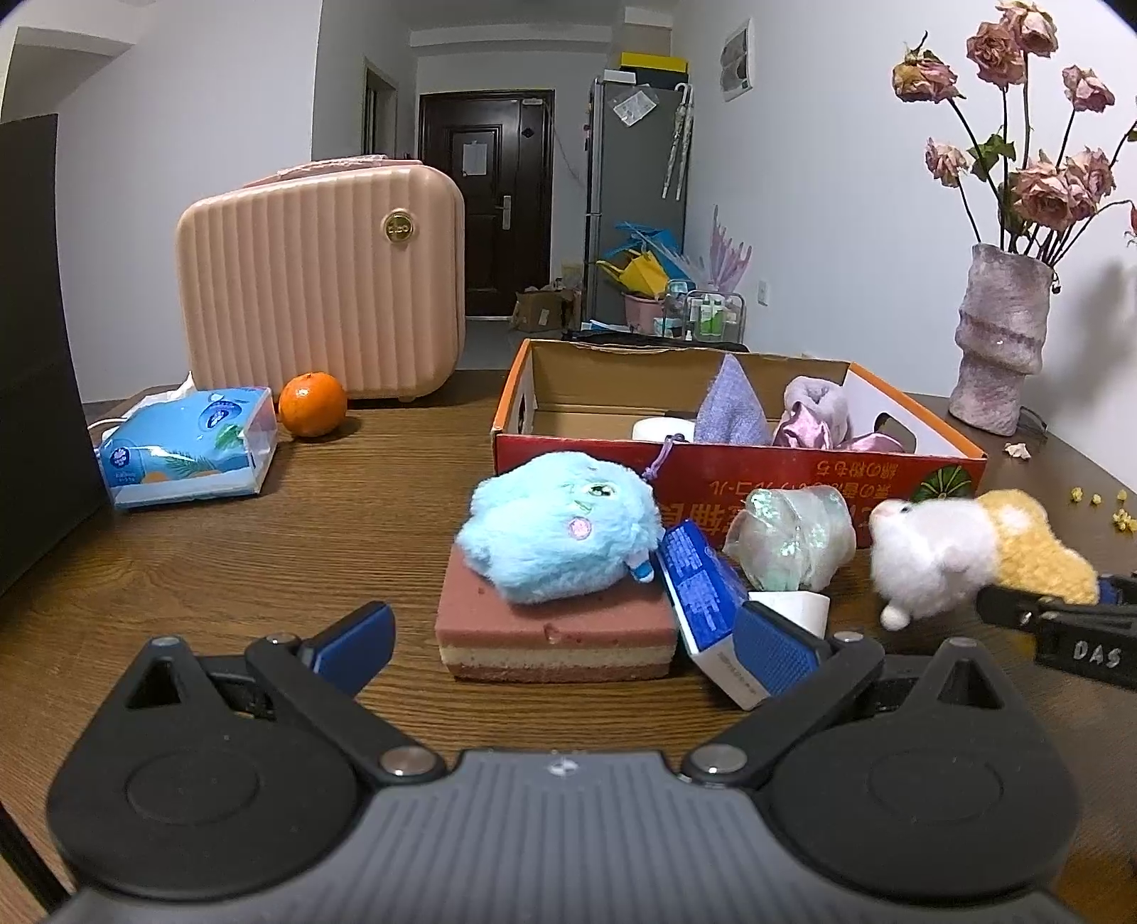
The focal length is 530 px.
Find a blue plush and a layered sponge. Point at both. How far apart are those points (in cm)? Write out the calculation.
Blue plush: pixel (562, 534), depth: about 20.7 cm
Layered sponge: pixel (555, 637), depth: about 20.5 cm
Difference across the image: about 4.2 cm
Depth difference = 20.7 - 20.5 = 0.2 cm
Distance = sqrt(difference across the image^2 + depth difference^2) = sqrt(4.2^2 + 0.2^2) = 4.2 cm
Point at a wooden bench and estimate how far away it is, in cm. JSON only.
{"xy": [214, 555], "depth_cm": 27.9}
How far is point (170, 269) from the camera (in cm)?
219.1
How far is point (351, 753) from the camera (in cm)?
6.0
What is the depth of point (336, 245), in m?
0.42
